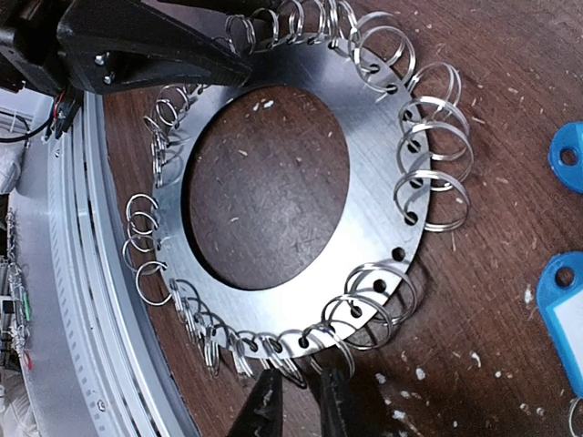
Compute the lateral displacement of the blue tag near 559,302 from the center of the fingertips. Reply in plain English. Estimate: 2.8 inches right.
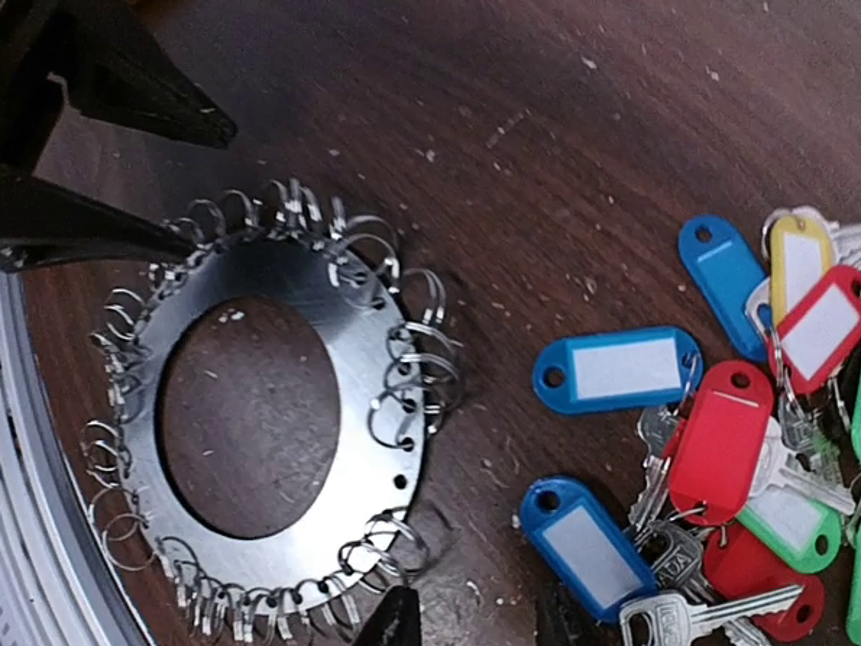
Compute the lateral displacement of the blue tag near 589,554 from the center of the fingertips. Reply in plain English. Estimate: 1.2 inches right.
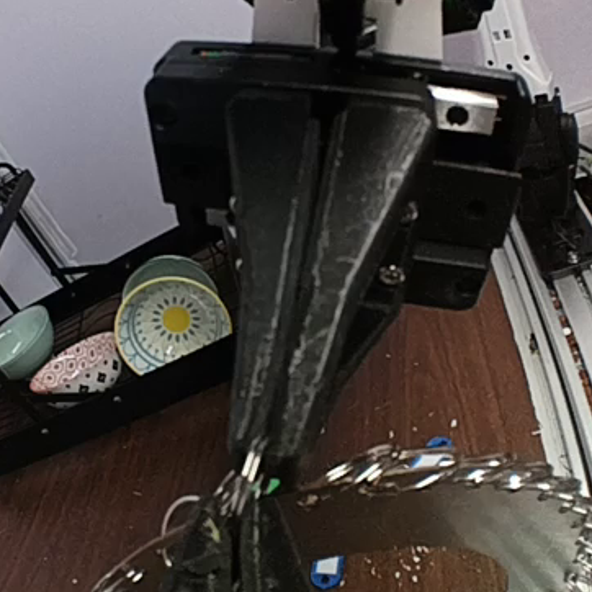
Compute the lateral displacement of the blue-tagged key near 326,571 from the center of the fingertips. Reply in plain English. Estimate: 2.5 inches right.
